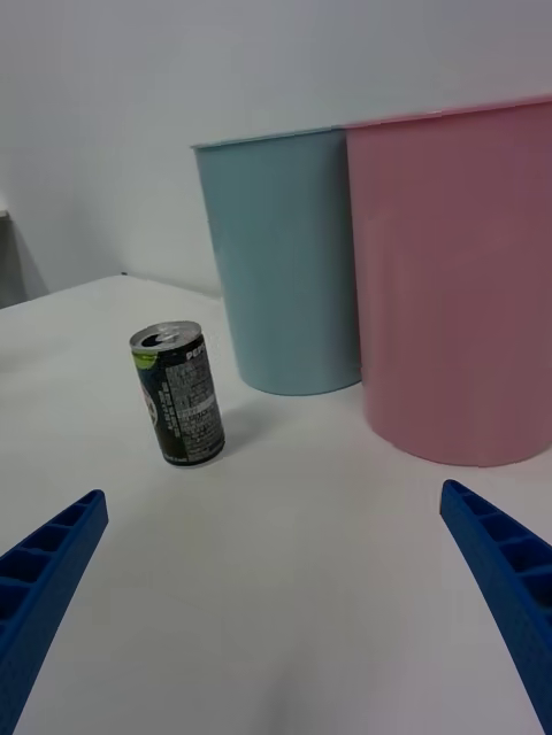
Operator: Range to the point at <255, 134>, in cm? Format: JSON
Robot: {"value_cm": 54.1}
Operator: how far the point at <384, 458> from the point at <22, 182>
In cm, please. Format: JSON
Robot: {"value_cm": 129.9}
Operator: I'd like the distance from the camera to the point at <534, 505>. In cm, please. Format: JSON
Robot: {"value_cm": 27.5}
Operator: I need the depth offset of the point at <22, 182> relative to the point at <231, 565>, please. In cm, please. Format: JSON
Robot: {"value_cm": 94.8}
Operator: Give me the depth of the point at <339, 412>. In cm, please. Format: JSON
Robot: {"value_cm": 39.4}
Operator: From the camera's point of view, is the point at <384, 458> or the point at <81, 372> farther away? Format: JSON
Robot: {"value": "point at <81, 372>"}
Operator: Distance, the point at <231, 565> to the point at <255, 134>, in cm? Format: JSON
Robot: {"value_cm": 48.5}
Operator: Give the 3D distance separating the point at <339, 412> and the point at <81, 372>. In cm, please. Format: JSON
Robot: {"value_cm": 32.0}
